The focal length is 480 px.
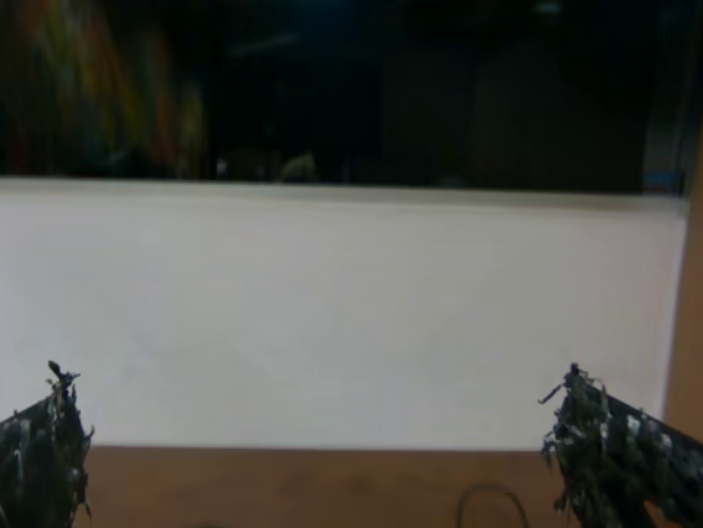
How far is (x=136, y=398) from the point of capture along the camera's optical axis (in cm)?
65.1

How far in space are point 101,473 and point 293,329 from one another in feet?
1.04

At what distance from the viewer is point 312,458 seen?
67.4 cm

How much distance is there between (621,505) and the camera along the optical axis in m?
0.07

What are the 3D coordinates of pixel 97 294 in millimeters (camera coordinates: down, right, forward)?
(41, -349, 624)

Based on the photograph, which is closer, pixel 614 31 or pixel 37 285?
pixel 37 285

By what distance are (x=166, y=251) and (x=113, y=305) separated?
107 millimetres

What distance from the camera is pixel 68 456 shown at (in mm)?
86

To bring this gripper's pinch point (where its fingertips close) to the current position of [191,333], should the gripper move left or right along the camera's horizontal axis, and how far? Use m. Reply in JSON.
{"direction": "left", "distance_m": 0.215}

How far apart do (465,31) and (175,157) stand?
1.473 ft

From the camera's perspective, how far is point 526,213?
2.217 feet

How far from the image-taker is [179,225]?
62.4cm

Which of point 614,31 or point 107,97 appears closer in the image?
point 107,97

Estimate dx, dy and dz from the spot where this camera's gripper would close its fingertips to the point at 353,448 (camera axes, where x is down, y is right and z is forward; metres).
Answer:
(0.235, 0.010, 0.606)

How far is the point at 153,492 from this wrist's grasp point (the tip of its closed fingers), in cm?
58.7

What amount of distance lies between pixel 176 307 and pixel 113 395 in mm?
159

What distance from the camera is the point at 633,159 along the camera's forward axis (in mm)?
721

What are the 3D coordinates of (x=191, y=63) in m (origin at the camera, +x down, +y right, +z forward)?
(-0.282, -0.226, 0.649)

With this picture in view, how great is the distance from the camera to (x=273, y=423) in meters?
0.68

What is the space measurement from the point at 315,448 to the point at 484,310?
0.31 metres

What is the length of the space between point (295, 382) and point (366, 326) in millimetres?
129

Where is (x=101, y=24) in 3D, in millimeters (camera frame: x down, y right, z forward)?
(-335, -348, 629)

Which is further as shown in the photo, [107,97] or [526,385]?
[526,385]

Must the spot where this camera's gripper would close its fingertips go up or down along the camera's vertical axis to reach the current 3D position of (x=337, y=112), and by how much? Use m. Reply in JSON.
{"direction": "up", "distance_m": 0.251}

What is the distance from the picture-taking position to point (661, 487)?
2.70 inches
